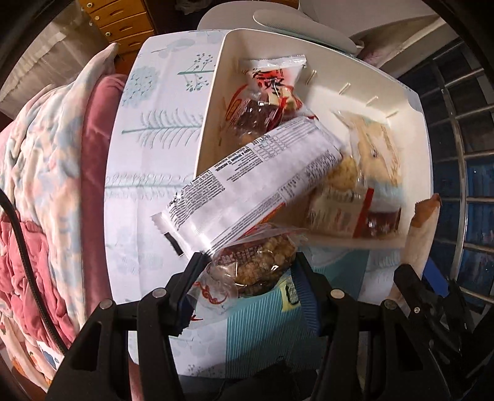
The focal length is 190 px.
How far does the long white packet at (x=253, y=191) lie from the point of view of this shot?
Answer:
approximately 12.3 centimeters
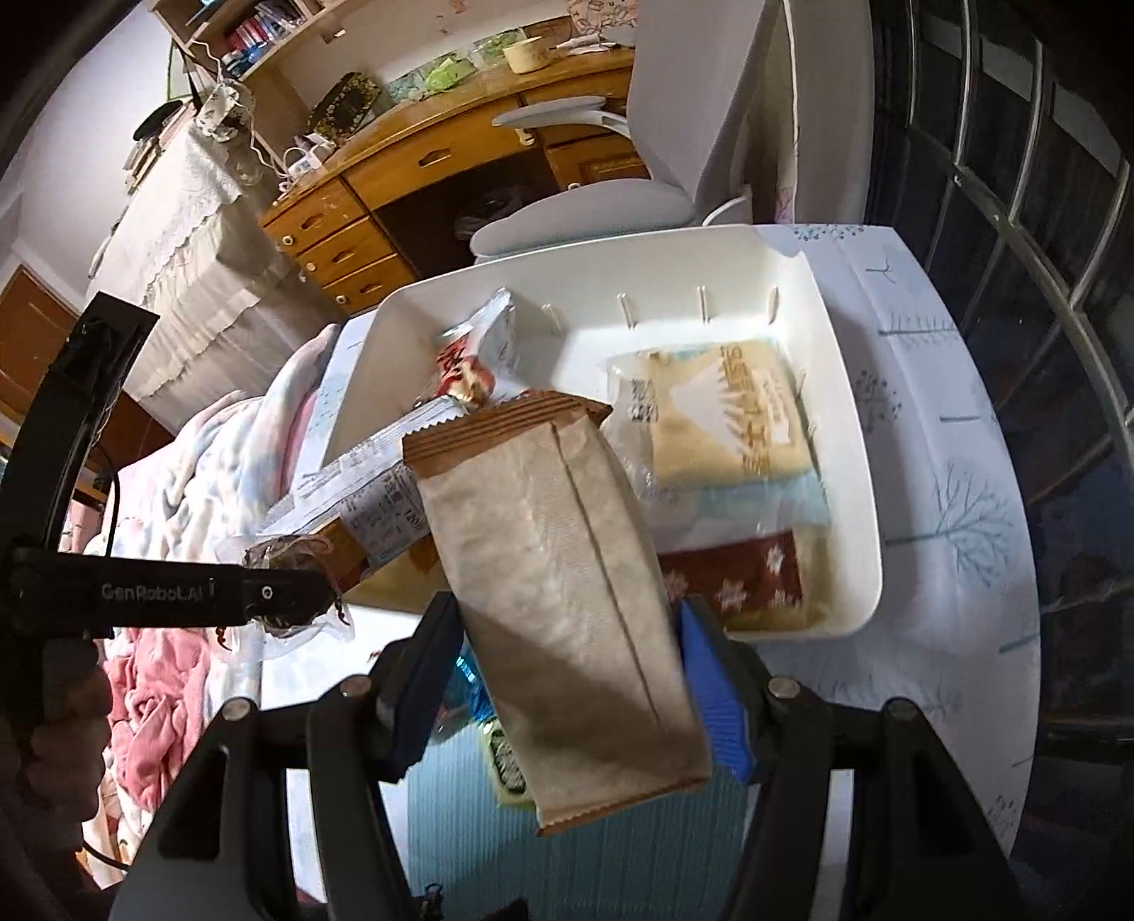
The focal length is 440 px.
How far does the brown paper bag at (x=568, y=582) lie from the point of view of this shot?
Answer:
approximately 10.9 centimeters
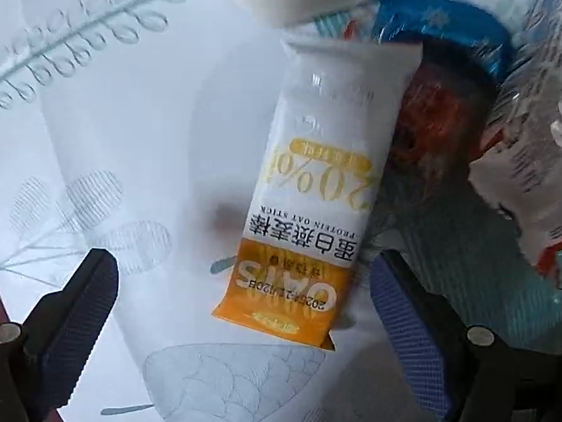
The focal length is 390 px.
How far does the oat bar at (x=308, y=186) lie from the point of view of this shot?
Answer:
approximately 13.5 centimeters
